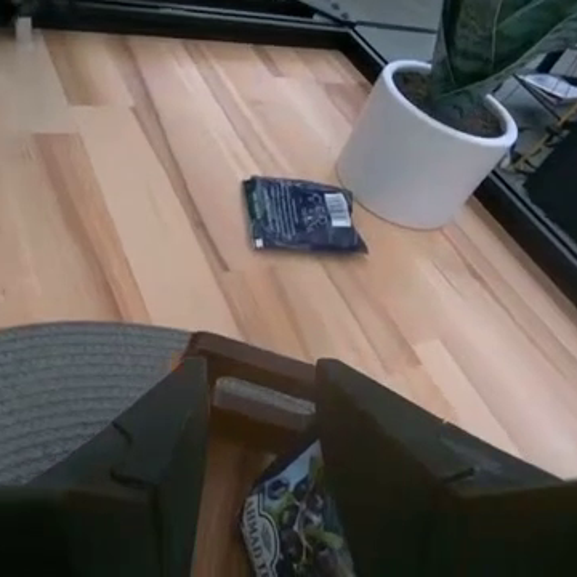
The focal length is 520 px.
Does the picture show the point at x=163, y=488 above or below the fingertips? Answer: below
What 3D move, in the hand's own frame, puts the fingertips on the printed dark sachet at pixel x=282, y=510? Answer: 1.0 cm to the right, then 7.1 cm down, then 3.9 cm forward
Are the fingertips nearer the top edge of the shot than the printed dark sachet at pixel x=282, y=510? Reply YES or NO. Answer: YES
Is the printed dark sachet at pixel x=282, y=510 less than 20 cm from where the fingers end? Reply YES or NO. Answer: YES
